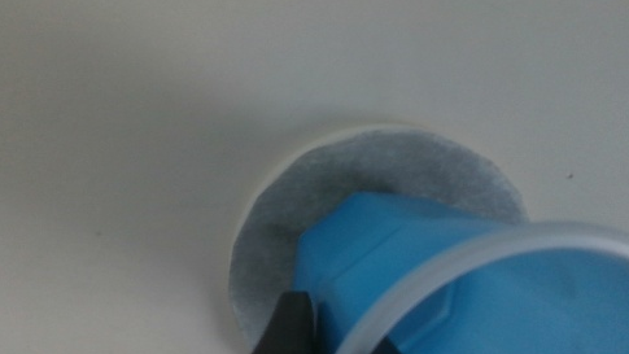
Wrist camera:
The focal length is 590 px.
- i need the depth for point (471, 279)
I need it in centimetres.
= 17.3
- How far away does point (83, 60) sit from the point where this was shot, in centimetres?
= 14.8
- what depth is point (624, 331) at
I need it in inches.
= 7.0
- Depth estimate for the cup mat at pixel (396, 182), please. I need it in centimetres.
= 16.3
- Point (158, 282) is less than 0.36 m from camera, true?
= yep
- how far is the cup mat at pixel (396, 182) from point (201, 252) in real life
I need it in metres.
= 0.058
